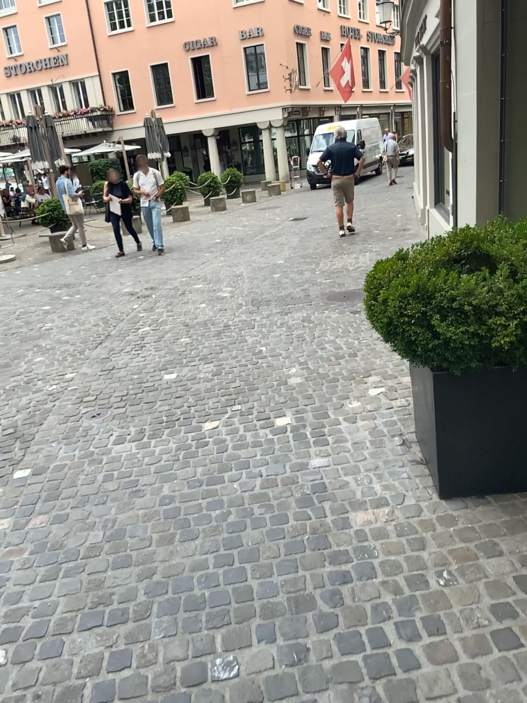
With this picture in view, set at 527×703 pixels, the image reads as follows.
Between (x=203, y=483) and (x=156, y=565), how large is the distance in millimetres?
650

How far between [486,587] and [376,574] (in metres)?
0.39

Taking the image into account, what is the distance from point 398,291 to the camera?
239 centimetres

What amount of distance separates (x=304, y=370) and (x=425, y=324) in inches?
81.8

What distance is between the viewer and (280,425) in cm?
357

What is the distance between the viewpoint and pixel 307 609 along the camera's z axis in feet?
6.84

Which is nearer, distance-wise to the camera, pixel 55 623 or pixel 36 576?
pixel 55 623

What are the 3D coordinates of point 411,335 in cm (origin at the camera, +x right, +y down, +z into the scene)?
(61, -4, 239)

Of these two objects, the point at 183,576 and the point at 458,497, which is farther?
the point at 458,497

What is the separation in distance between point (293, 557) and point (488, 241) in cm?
154

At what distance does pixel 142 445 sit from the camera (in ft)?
11.7

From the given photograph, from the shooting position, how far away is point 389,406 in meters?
3.62

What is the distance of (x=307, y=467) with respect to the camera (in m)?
3.06

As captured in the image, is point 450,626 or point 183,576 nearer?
point 450,626

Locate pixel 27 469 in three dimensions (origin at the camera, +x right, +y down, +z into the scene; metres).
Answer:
(-1.39, 0.74, 3.46)

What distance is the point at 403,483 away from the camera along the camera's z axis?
2.78 m

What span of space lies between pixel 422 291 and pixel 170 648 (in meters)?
1.61

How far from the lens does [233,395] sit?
13.5 feet

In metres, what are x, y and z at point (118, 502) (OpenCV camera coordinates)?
(-0.73, 0.80, 2.94)

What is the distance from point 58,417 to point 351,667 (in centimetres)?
296

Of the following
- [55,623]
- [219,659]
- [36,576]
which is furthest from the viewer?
[36,576]

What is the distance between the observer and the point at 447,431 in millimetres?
2467

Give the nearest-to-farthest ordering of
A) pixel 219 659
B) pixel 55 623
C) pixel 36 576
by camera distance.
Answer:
pixel 219 659 → pixel 55 623 → pixel 36 576
